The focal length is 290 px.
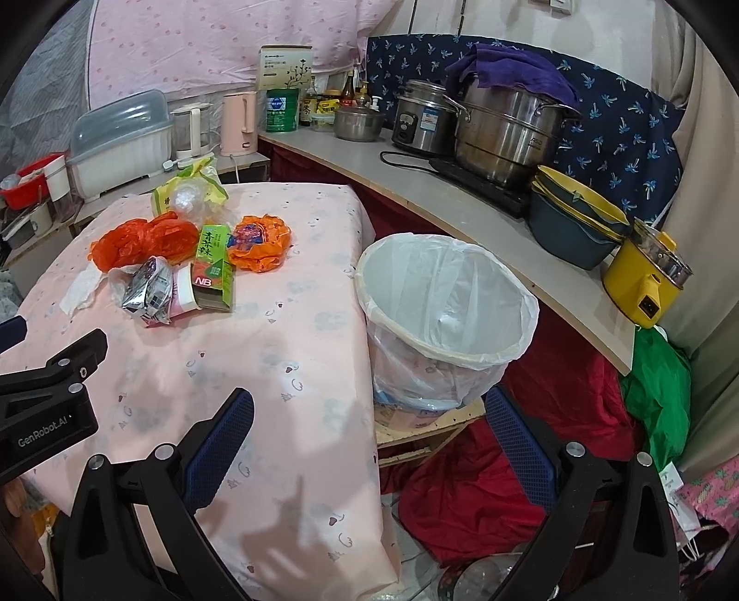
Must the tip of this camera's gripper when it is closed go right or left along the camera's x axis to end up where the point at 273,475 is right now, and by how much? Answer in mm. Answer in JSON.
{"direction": "left", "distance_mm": 76}

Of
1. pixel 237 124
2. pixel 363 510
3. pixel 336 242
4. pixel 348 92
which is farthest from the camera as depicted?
pixel 348 92

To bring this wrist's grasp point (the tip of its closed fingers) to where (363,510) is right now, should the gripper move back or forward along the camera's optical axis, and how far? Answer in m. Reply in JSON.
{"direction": "forward", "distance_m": 0.050}

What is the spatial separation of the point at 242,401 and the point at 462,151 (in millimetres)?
727

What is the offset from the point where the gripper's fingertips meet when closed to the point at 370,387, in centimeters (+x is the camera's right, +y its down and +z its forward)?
(-0.2, 3.7, 13.8)

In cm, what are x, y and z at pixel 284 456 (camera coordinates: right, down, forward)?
(-6.8, 11.4, 19.8)

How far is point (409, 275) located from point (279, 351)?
282mm

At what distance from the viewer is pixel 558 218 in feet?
1.38

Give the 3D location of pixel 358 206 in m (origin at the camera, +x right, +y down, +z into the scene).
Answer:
(-0.027, -0.210, 0.553)

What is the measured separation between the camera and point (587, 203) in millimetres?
363

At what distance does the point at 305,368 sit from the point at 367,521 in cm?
14.7

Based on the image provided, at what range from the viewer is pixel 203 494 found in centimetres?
6.0

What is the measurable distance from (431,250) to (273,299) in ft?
0.88

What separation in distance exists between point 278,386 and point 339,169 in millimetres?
561

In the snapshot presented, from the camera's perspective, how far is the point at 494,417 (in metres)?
0.10

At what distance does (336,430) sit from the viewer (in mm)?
222

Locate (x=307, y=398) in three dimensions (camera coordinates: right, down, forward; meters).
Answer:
(-0.056, 0.076, 0.237)

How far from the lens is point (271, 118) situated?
857mm

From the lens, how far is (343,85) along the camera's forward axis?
1118 millimetres

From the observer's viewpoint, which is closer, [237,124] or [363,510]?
[363,510]

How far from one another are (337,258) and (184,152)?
81.9 centimetres

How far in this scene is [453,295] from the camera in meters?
0.49

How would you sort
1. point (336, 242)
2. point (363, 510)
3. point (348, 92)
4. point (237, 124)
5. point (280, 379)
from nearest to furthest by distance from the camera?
point (363, 510)
point (280, 379)
point (336, 242)
point (237, 124)
point (348, 92)

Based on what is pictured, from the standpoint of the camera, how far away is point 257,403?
0.740ft

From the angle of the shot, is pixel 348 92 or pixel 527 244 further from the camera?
pixel 348 92

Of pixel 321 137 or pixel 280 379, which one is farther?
pixel 321 137

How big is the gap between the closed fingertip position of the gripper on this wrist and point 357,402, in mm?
124
